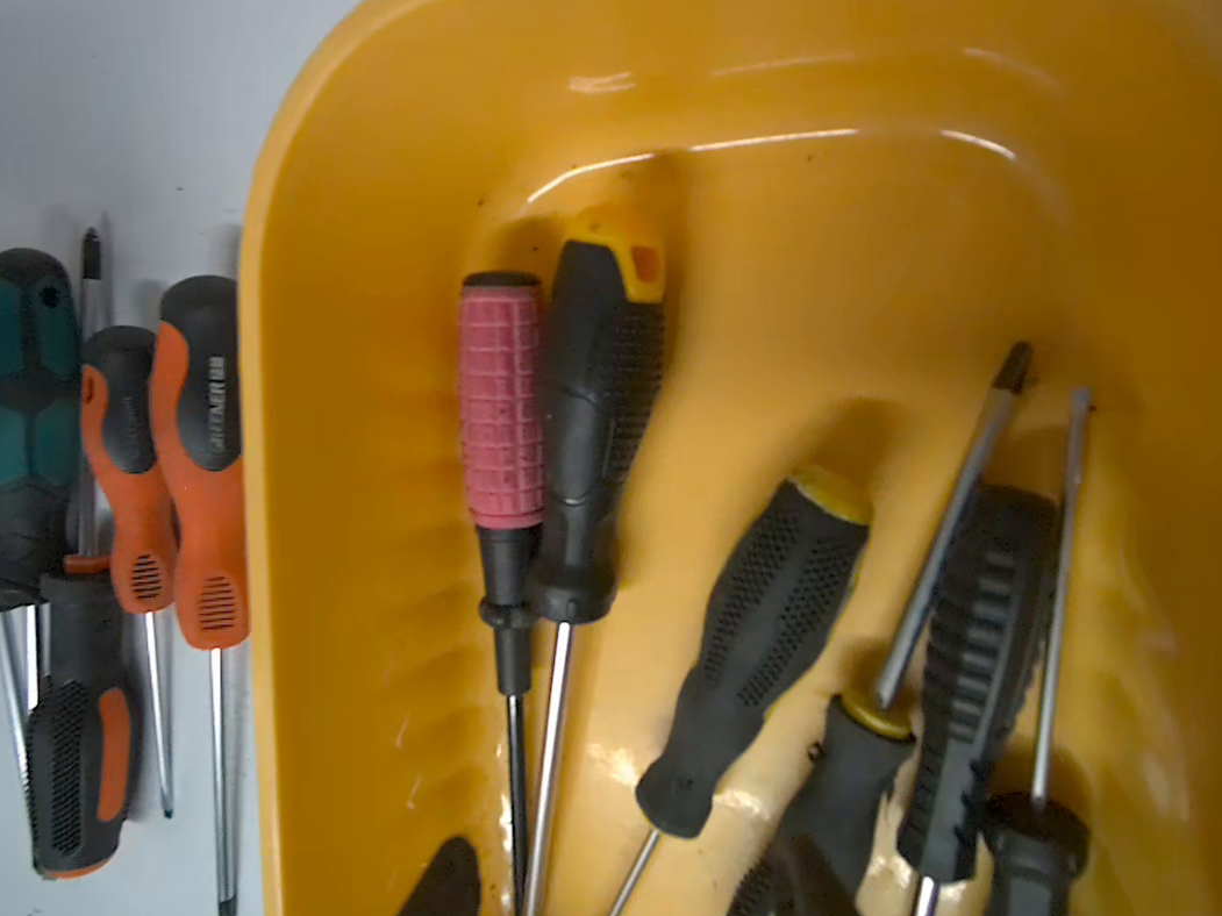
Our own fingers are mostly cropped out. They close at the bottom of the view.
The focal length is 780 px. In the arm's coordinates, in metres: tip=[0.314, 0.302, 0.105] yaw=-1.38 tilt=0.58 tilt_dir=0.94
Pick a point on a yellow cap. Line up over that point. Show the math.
Yellow cap: pixel (619, 234)
Going straight down, the gripper lands at: (756, 690)
Error right in the picture ≈ -0.029 m
Error up in the picture ≈ 0.085 m
Picture right, in the arm's axes = (cos(yaw), sin(yaw)) = (cos(-1.38), sin(-1.38)) = (0.190, -0.982)
Picture up, in the arm's axes = (-sin(yaw), cos(yaw)) = (0.982, 0.190)
Move = error right * picture right + error up * picture up = -0.029 * (0.190, -0.982) + 0.085 * (0.982, 0.190) = (0.078, 0.045) m
Goal = tip + move = (0.314, 0.302) + (0.078, 0.045) = (0.392, 0.347) m
Distance to move = sqrt(0.078^2 + 0.045^2) = 0.090 m
Lined up to begin with (within 0.02 m)? 0.090 >= 0.02, so no
